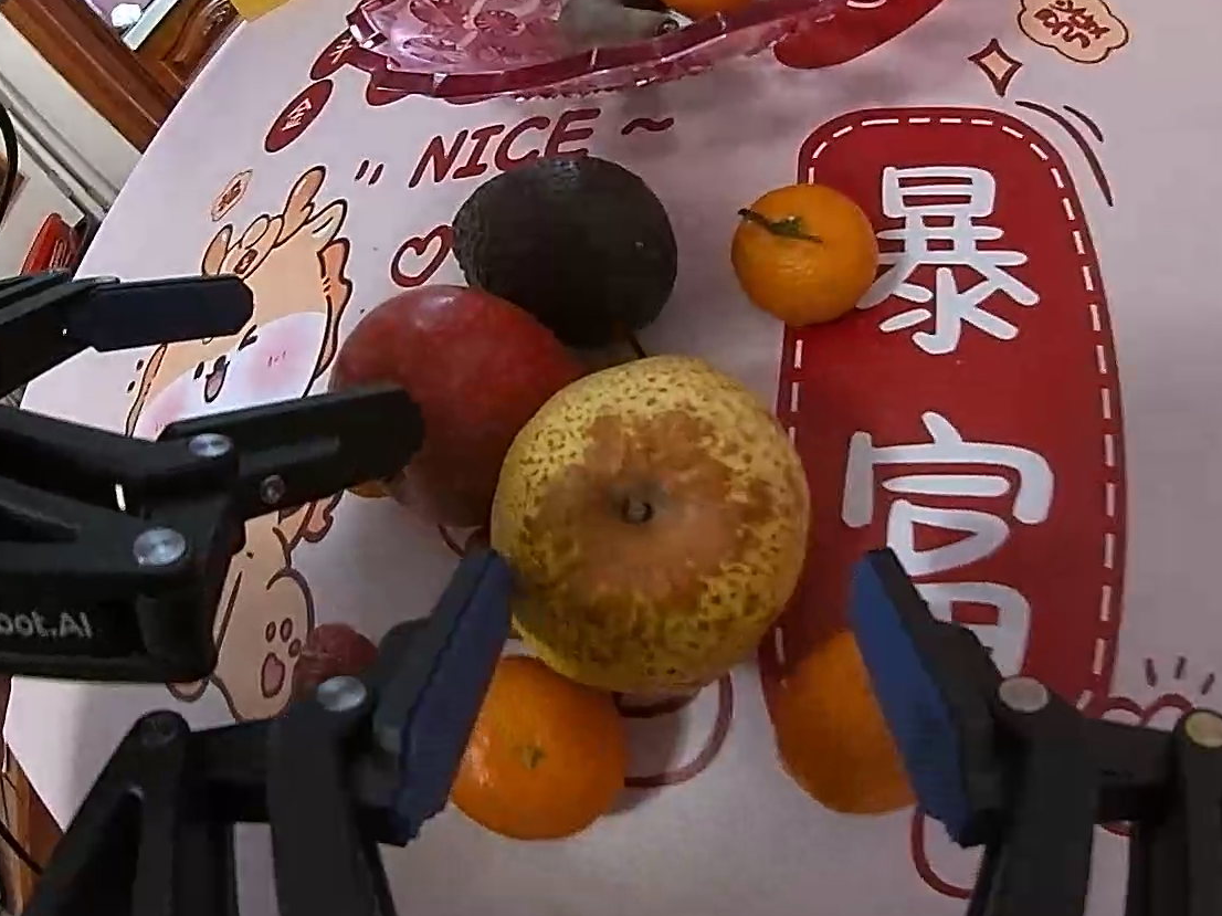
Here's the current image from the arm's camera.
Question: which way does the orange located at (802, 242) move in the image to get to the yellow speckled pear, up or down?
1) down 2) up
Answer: 1)

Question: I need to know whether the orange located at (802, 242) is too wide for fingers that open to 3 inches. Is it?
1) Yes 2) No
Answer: 2)

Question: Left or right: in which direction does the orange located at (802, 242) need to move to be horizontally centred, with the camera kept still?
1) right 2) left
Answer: 2)

